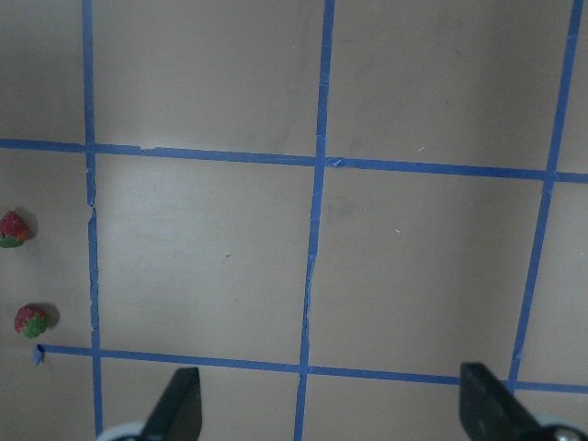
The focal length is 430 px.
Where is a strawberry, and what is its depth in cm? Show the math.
Location: (15, 233)
Edges: (15, 213), (15, 246)
Apparent size = 246 − 213 = 33 px
Real size ≈ 3.6 cm
Distance from the camera = focal length × real size / apparent size = 430 × 3.6 / 33 = 46.9 cm
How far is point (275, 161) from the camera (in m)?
0.446
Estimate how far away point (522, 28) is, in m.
0.410
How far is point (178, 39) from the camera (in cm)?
42.6
